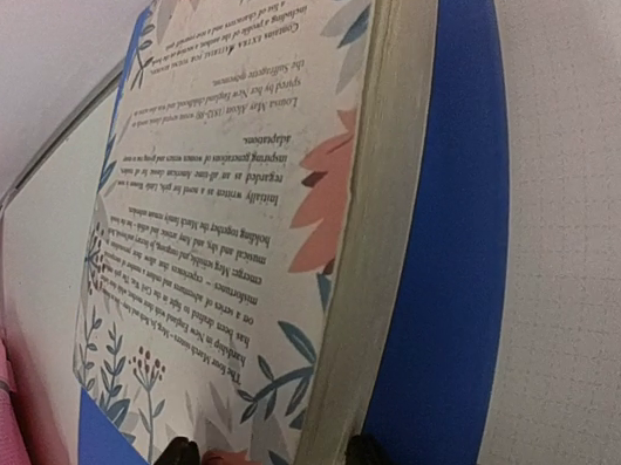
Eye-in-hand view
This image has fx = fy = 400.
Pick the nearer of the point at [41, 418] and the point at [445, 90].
the point at [445, 90]

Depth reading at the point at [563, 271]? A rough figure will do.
~8 cm

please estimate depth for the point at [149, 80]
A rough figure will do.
~14 cm

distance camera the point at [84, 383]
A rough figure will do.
~14 cm

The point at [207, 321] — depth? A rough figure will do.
~10 cm

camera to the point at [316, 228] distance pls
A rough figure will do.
~8 cm

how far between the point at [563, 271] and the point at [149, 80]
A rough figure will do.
~15 cm

